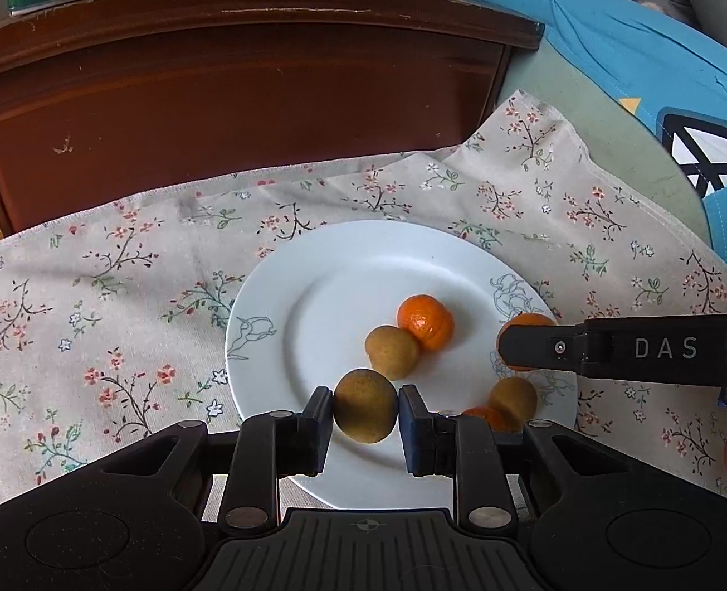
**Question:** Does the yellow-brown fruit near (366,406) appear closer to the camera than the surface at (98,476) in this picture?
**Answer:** no

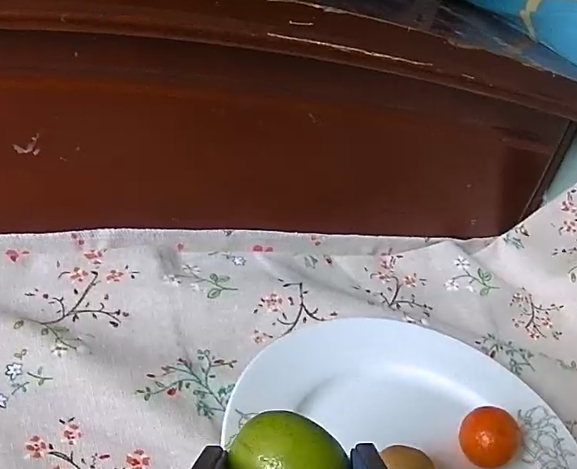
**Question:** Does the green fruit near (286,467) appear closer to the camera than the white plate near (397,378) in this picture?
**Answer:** yes

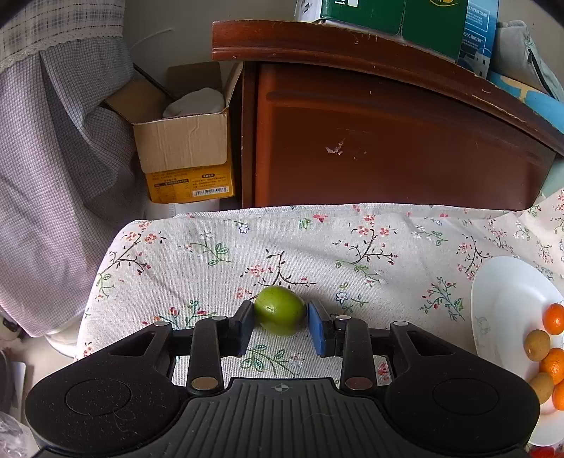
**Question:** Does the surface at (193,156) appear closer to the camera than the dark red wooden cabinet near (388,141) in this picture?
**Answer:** no

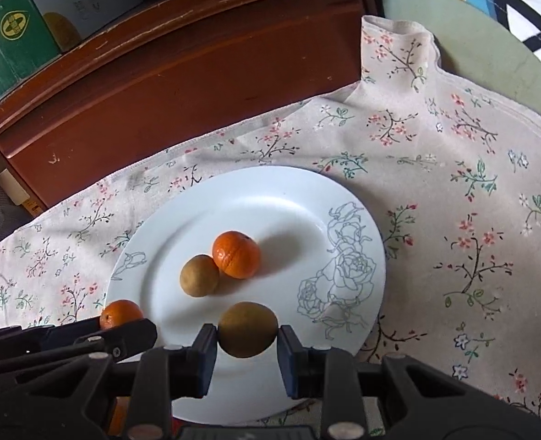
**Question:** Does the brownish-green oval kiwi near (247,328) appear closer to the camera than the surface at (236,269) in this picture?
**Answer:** yes

